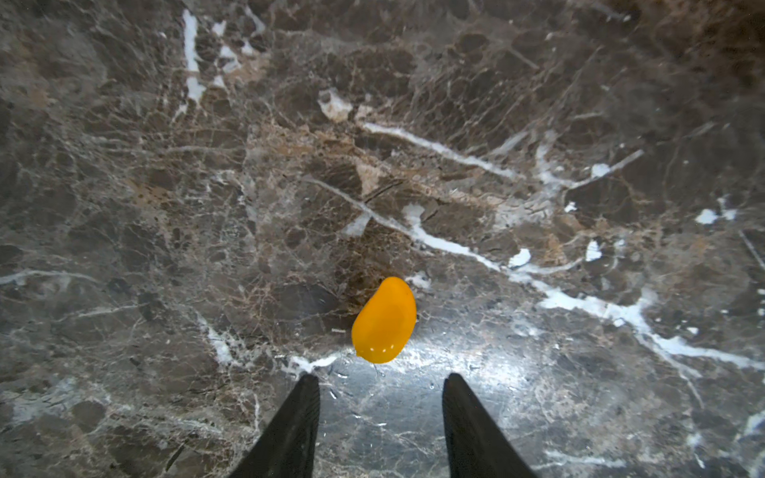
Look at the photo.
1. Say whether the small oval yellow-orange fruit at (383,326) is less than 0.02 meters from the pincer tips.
No.
